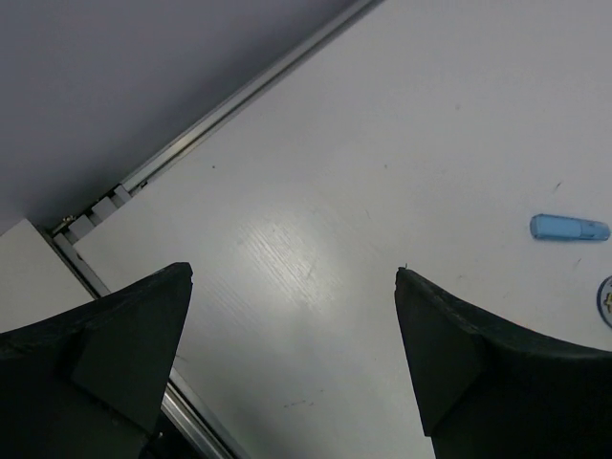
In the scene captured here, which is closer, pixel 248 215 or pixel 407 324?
pixel 407 324

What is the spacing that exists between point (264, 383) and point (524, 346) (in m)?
0.322

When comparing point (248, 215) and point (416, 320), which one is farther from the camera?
point (248, 215)

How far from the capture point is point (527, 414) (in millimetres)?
61

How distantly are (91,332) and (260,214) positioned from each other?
0.309m

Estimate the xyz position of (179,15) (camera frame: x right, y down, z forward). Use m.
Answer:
(-0.108, -0.185, 0.316)

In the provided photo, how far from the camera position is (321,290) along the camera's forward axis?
0.378m

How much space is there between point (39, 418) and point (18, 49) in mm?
271

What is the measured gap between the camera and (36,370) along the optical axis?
0.066 meters

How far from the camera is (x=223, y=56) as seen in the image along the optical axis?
1.298 ft

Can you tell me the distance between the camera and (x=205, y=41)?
1.182 feet

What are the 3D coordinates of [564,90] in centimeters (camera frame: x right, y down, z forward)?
(30.6, -16.9, 44.0)

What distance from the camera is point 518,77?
439 mm

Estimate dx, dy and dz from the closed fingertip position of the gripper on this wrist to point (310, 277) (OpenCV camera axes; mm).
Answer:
(10, 28, 230)

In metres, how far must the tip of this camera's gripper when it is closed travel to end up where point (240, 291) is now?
0.235

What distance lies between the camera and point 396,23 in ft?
1.453

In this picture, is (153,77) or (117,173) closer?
(153,77)

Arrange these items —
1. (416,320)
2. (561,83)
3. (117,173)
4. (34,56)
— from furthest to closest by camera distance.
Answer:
1. (561,83)
2. (117,173)
3. (34,56)
4. (416,320)

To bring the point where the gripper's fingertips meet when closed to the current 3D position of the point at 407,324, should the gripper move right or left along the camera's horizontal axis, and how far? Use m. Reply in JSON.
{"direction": "right", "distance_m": 0.041}

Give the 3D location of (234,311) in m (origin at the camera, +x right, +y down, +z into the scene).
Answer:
(-0.070, 0.077, 0.369)

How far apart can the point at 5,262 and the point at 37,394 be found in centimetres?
37.8

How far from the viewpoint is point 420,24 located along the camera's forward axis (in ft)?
1.459

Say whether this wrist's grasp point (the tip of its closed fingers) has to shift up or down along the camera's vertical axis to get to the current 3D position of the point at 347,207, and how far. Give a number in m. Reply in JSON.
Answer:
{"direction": "up", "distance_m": 0.043}

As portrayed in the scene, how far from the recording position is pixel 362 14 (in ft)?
1.474

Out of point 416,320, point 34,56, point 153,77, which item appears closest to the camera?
point 416,320

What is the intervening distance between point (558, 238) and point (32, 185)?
20.73 inches

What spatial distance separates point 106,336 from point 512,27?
54.5 cm
